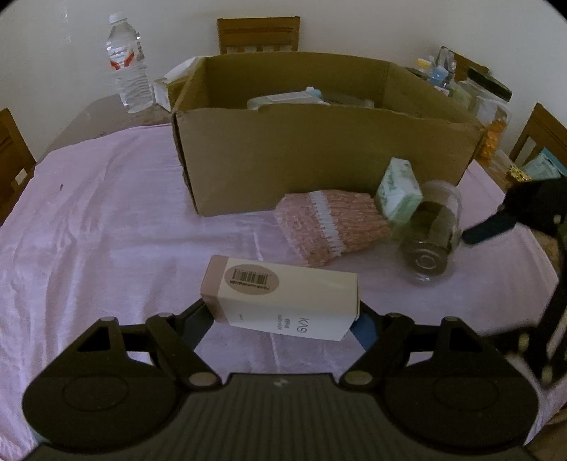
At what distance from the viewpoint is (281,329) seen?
13.0 cm

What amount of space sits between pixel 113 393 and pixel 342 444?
5.2 cm

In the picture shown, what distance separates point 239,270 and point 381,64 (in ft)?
1.26

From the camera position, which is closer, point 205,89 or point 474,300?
point 474,300

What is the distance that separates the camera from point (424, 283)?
19.7cm

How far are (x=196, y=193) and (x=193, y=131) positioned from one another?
6.1 centimetres

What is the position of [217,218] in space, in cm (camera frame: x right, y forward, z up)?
(-5.7, 23.7, 1.8)

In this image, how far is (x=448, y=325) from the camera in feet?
0.26

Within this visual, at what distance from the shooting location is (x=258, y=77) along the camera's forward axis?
323 millimetres

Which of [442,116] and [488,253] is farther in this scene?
[442,116]

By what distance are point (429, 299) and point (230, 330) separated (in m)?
0.16

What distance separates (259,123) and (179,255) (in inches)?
4.86

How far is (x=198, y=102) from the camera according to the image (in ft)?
0.81

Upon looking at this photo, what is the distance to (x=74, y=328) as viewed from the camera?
6.11 inches

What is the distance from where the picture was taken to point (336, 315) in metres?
0.12

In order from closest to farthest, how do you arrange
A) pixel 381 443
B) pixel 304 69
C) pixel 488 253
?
1. pixel 381 443
2. pixel 488 253
3. pixel 304 69

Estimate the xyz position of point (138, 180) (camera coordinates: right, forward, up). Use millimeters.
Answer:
(-167, 274, 68)

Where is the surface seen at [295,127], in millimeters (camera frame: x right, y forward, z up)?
(10, 175, 78)

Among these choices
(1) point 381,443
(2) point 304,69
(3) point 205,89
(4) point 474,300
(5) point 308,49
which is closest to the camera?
(1) point 381,443

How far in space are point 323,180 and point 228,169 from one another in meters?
0.08

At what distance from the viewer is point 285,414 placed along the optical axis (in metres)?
0.05

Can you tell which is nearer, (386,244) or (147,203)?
(386,244)

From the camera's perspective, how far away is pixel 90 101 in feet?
3.37
